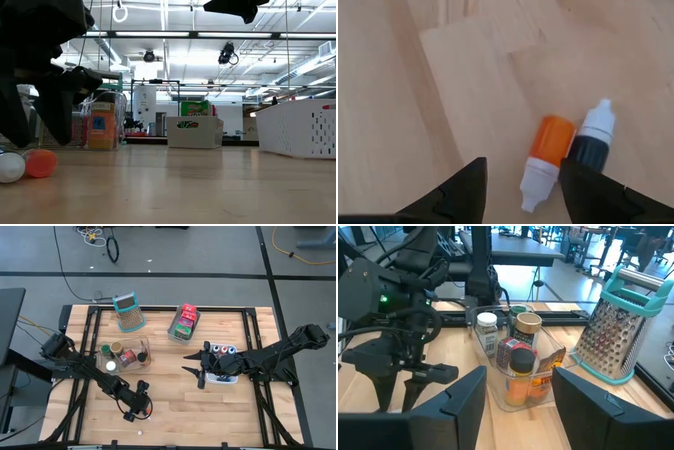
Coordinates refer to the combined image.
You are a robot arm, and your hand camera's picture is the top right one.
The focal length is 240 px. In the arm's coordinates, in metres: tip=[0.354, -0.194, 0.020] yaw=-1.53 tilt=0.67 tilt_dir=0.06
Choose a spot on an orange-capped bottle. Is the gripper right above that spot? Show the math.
Orange-capped bottle: pixel (545, 160)
Going straight down, the gripper lands at: (523, 175)
Gap right in the picture ≈ 0.011 m
Gap up in the picture ≈ 0.008 m
Picture right, in the arm's axes = (cos(yaw), sin(yaw)) = (cos(-1.53), sin(-1.53)) = (0.041, -0.999)
Picture up, in the arm's axes = (-sin(yaw), cos(yaw)) = (0.999, 0.041)
Move = gap right × picture right + gap up × picture up = 0.011 × (0.041, -0.999) + 0.008 × (0.999, 0.041) = (0.008, -0.011) m
Target = tip + move = (0.354, -0.194) + (0.008, -0.011) = (0.362, -0.205) m
Distance to move = √(0.008² + (-0.011)²) = 0.014 m
Lined up (within 0.02 m)? 0.014 < 0.02, so yes
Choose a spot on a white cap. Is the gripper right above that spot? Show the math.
White cap: pixel (599, 120)
Going straight down, the gripper lands at: (523, 175)
Gap right in the picture ≈ 0.041 m
Gap up in the picture ≈ 0.027 m
Picture right, in the arm's axes = (cos(yaw), sin(yaw)) = (cos(-1.53), sin(-1.53)) = (0.041, -0.999)
Picture up, in the arm's axes = (-sin(yaw), cos(yaw)) = (0.999, 0.041)
Move = gap right × picture right + gap up × picture up = 0.041 × (0.041, -0.999) + 0.027 × (0.999, 0.041) = (0.029, -0.040) m
Target = tip + move = (0.354, -0.194) + (0.029, -0.040) = (0.383, -0.234) m
Distance to move = √(0.029² + (-0.040)²) = 0.049 m
Lined up (within 0.02 m)? 0.049 ≥ 0.02, so no
